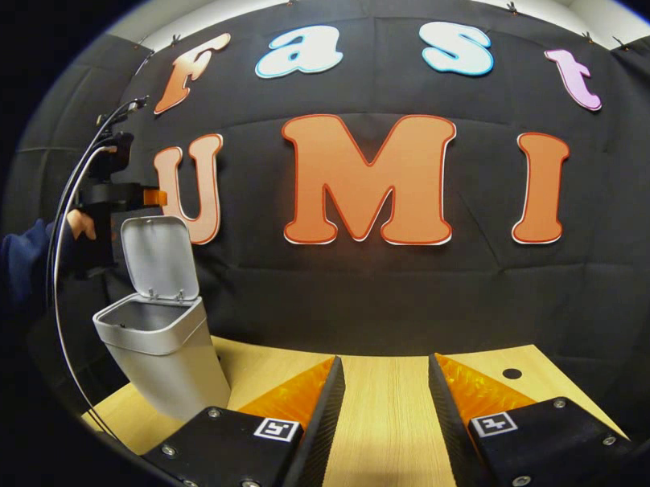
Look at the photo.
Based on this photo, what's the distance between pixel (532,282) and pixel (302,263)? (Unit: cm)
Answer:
approximately 62.1 centimeters
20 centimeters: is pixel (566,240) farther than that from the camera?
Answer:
yes
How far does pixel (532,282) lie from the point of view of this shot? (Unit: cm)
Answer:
approximately 52.0 centimeters
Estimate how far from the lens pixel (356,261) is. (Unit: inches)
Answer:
approximately 24.0 inches
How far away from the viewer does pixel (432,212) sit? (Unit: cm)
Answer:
approximately 53.1 centimeters
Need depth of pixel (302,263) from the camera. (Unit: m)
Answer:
approximately 0.644 meters
